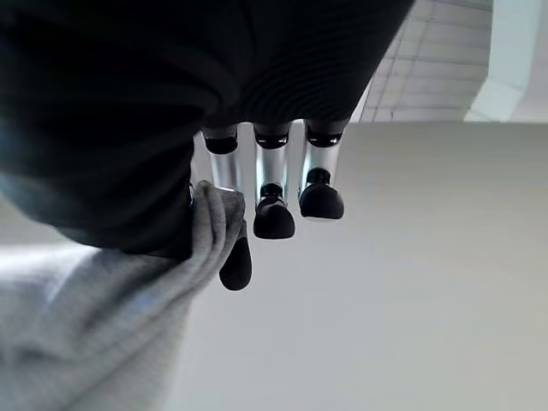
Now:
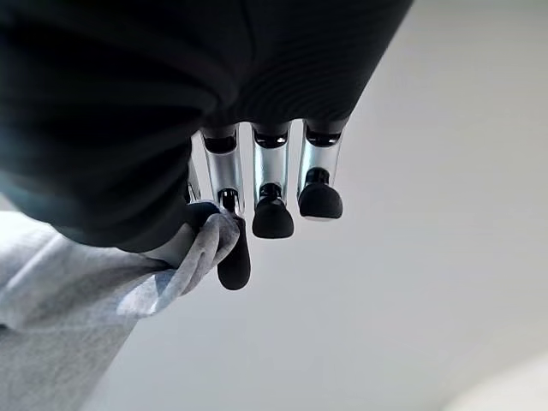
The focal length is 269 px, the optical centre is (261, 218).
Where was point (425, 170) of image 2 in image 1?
[423, 315]
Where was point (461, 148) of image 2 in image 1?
[446, 293]
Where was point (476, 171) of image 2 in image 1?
[465, 312]
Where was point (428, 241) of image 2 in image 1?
[445, 384]
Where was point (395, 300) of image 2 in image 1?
out of view
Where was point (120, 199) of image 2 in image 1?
on the gripper
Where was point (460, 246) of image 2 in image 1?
[473, 385]
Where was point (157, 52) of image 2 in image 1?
on the gripper
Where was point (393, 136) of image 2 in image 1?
[389, 286]
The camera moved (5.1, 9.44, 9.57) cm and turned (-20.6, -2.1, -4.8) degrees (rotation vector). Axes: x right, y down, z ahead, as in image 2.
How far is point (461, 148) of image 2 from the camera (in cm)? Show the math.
Match in image 1: (446, 293)
Lens distortion: small
Corrected for the turn = (446, 293) rotated by (20.6, 2.1, 4.8) degrees = (450, 210)
Shift in y = 210 − 148 = 62 px
Pixels from centre = 210 − 218 = -8 px
Depth = (focal length × move down − pixels from centre × move ahead) / shift = (269 × 9.44 − (-8) × 9.57) / 62 = (2539.36 − (-76.56)) / 62 = 2615.92 / 62 = 42.2 cm
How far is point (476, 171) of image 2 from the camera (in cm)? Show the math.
Match in image 1: (465, 312)
Lens distortion: small
Corrected for the turn = (465, 312) rotated by (20.6, 2.1, 4.8) degrees = (462, 229)
Shift in y = 229 − 171 = 58 px
Pixels from centre = 229 − 218 = 11 px
Depth = (focal length × move down − pixels from centre × move ahead) / shift = (269 × 9.44 − 11 × 9.57) / 58 = (2539.36 − 105.27) / 58 = 2434.09 / 58 = 42.0 cm
